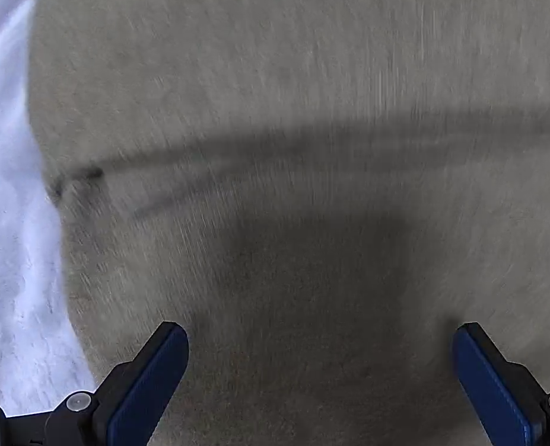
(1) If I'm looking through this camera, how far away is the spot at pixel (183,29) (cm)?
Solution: 12.3 centimeters from the camera.
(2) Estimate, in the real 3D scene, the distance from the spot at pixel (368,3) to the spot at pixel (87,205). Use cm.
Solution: It's about 13.3 centimeters.
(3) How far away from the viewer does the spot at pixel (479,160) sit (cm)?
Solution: Around 10.8 centimeters.
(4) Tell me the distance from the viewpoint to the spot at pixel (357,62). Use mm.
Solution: Somewhere near 113 millimeters.
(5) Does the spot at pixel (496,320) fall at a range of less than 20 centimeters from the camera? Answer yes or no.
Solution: yes
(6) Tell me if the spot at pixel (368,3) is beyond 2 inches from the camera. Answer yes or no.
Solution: yes
